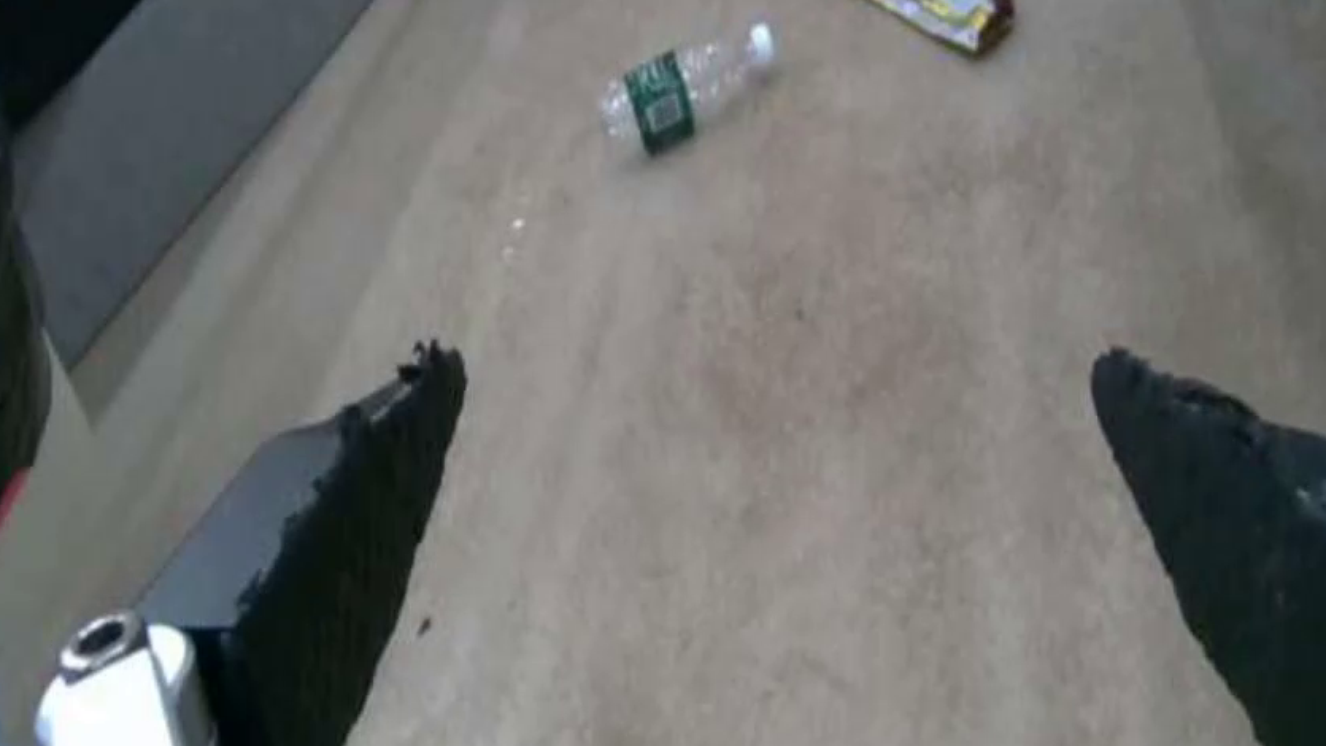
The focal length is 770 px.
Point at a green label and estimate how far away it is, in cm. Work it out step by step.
Location: (655, 86)
Opposite edges: (633, 112), (688, 95)
Size in the image = √((688 - 633)² + (112 - 95)²) = 58 px
Real size ≈ 5.3 cm
Distance = focal length × real size / size in the image = 770 × 5.3 / 58 = 70.4 cm
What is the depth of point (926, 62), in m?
0.707
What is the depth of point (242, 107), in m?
1.054
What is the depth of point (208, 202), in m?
1.024
